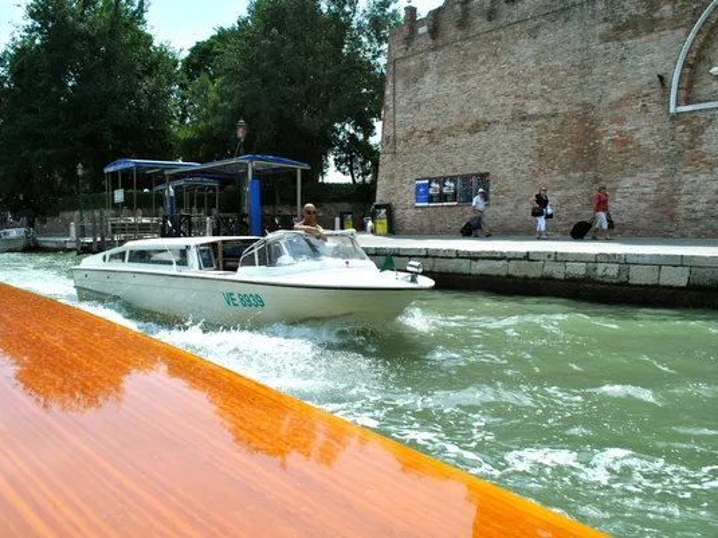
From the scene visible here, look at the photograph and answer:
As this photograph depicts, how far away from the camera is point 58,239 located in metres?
28.8

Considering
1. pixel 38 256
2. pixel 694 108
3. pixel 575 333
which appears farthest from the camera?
pixel 38 256

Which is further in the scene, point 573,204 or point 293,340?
point 573,204

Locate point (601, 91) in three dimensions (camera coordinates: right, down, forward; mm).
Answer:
(6579, -4799, 15953)

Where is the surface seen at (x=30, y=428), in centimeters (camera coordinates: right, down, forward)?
(-74, 36, 131)

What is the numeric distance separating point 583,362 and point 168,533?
5479mm

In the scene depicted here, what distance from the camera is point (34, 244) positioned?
28797 millimetres

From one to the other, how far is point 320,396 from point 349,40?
2658 cm

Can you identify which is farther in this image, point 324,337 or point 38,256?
point 38,256

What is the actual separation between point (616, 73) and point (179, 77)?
28.3m

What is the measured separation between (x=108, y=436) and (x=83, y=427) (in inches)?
3.5

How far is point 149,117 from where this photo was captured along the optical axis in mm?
33954

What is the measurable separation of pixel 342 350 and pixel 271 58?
77.3 feet

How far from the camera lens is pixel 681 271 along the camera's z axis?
30.4 feet

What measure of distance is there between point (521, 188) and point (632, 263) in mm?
8449

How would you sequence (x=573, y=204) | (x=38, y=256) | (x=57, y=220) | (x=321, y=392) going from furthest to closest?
(x=57, y=220), (x=38, y=256), (x=573, y=204), (x=321, y=392)

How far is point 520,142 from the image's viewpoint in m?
17.8

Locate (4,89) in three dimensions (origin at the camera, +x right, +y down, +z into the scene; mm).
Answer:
(-21598, -10961, 35177)

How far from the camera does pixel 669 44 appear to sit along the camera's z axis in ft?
47.8

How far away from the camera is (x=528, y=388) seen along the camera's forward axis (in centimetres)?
493

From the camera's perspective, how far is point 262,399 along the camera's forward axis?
5.26 ft

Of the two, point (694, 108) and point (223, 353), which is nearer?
point (223, 353)

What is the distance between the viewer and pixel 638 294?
379 inches
